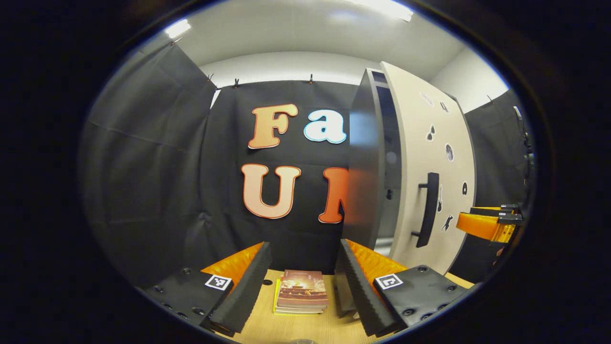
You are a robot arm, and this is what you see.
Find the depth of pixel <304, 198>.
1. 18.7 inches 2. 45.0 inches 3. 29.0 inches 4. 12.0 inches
3. 29.0 inches
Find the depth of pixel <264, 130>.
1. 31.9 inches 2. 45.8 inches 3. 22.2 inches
1. 31.9 inches
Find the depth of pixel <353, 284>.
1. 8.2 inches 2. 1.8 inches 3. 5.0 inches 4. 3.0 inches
4. 3.0 inches
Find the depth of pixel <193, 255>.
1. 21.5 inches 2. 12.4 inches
1. 21.5 inches
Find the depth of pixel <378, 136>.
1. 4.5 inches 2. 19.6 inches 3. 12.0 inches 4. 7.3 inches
3. 12.0 inches
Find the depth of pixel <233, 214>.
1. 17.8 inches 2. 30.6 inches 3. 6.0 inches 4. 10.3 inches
2. 30.6 inches
